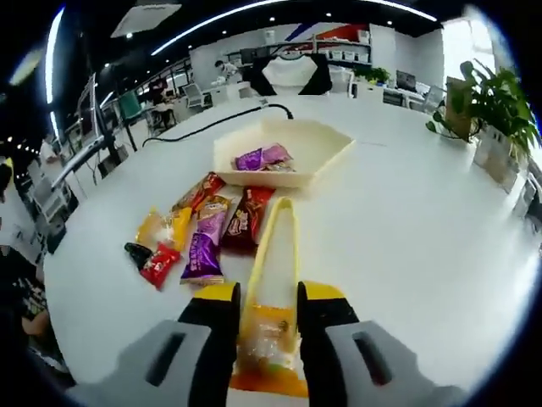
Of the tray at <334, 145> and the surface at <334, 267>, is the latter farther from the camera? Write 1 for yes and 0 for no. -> 0
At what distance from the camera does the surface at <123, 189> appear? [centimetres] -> 29.2 cm.
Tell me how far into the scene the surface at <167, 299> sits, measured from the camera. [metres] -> 0.120 m.
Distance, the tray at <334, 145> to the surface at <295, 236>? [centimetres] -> 16.5 cm.
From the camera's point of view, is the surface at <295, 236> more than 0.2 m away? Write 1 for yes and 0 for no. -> 0
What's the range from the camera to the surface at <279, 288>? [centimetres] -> 12.3 cm.
